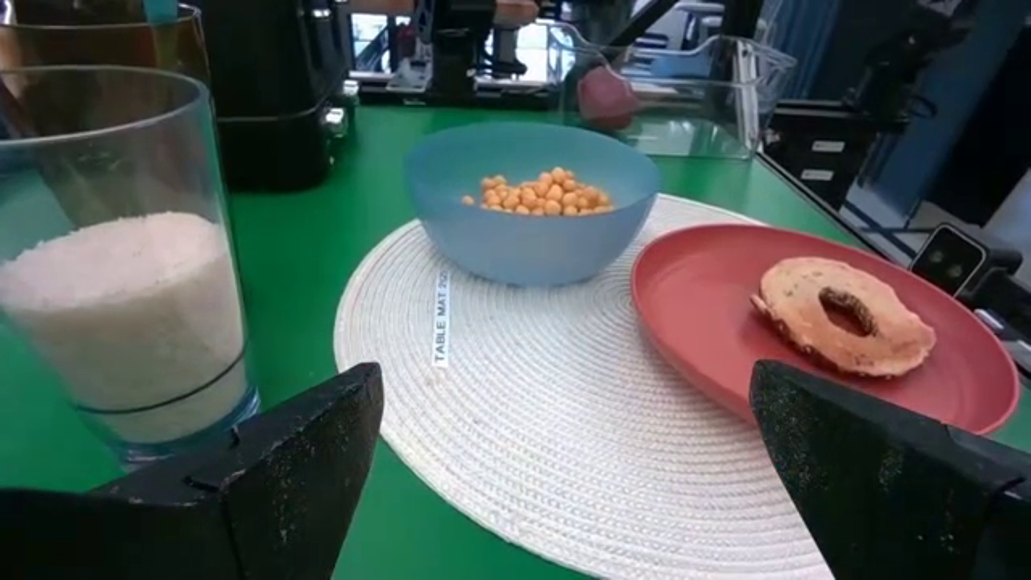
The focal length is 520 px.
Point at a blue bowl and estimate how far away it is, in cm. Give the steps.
Pixel: (527, 250)
Edges: (414, 203), (653, 203)
Size in pixels = 653 - 414 = 239 px
Real size ≈ 14.8 cm
Distance from the camera = focal length × real size / size in pixels = 520 × 14.8 / 239 = 32.2 cm
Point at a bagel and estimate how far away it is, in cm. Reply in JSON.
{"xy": [811, 287], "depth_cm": 32.3}
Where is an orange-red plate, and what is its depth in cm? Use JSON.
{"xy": [699, 268], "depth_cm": 36.2}
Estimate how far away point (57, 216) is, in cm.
14.6
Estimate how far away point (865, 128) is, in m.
0.76
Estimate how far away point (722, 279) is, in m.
0.36
